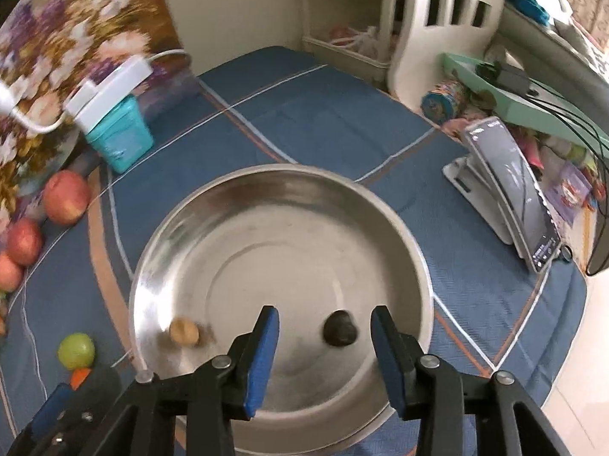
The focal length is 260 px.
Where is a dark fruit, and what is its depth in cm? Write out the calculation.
Position in the image: (340, 328)
Endpoints: (321, 336), (355, 323)
Span in the image = sqrt((355 - 321)^2 + (336 - 323)^2) = 36 px
True span: about 2.7 cm
Depth = focal length * true span / span in the image = 260 * 2.7 / 36 = 19.5 cm
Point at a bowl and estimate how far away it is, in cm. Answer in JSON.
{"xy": [281, 252], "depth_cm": 22.4}
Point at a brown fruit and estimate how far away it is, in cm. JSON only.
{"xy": [183, 331], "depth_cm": 17.3}
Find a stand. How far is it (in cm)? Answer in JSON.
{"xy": [479, 199], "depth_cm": 24.3}
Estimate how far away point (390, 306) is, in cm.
19.7
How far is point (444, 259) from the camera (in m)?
0.217
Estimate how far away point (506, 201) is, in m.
0.199
